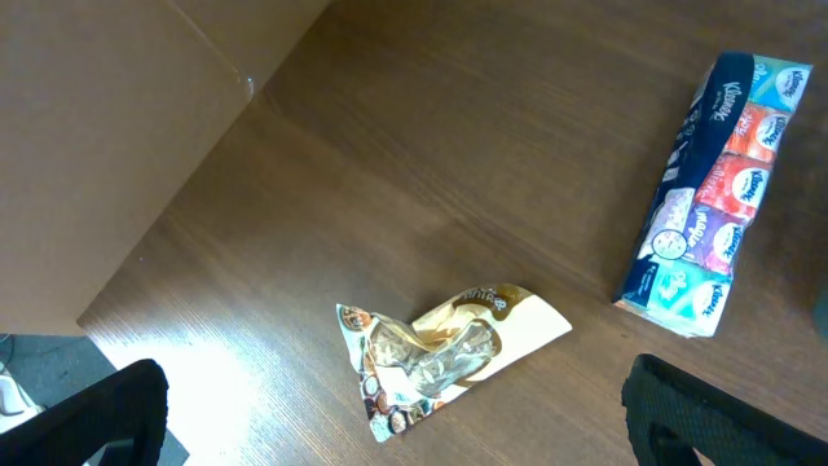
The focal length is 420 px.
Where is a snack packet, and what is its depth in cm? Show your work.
Position in the image: (421, 361)
Opposite edges: (358, 373), (559, 313)
Apparent size = sqrt((559 - 358)**2 + (373 - 313)**2) = 210 px
Physical size ~ 19.9 cm
Depth = focal length * physical size / apparent size = 420 * 19.9 / 210 = 39.8 cm
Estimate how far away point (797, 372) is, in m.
0.363
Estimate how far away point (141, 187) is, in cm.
52.3
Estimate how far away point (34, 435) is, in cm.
6.2
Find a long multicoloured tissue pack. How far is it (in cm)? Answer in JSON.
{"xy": [674, 290], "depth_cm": 35.1}
